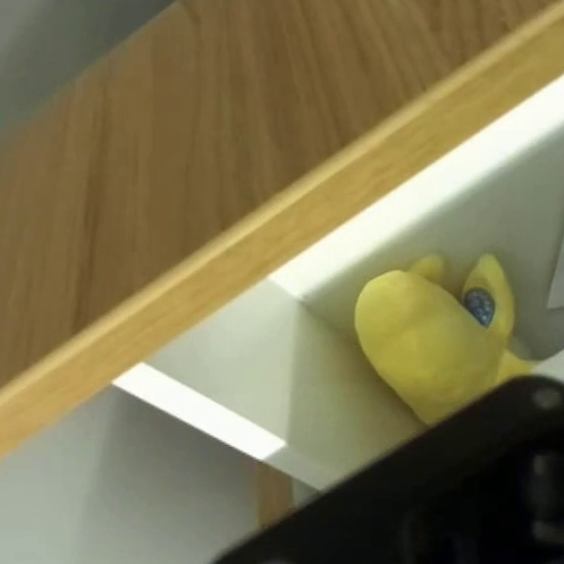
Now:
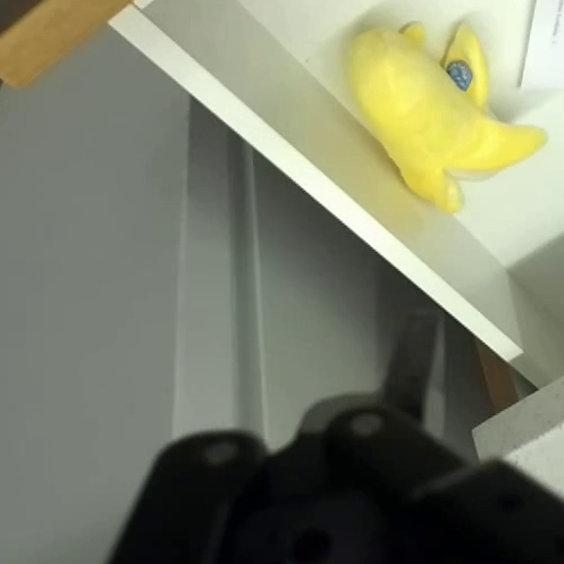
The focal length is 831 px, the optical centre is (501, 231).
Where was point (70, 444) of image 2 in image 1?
out of view
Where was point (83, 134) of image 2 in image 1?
out of view
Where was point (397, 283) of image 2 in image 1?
hidden
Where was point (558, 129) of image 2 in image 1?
hidden
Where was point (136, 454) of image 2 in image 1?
out of view
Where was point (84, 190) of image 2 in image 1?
out of view
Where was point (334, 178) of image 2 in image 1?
out of view
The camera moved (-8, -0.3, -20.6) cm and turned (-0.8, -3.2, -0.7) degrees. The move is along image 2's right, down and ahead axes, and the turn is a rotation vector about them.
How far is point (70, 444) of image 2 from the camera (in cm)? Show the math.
Match in image 1: out of view, so can't triangulate
Estimated depth ≈ 45.6 cm
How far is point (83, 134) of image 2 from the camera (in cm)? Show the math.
Match in image 1: out of view, so can't triangulate
Estimated depth ≈ 69.5 cm
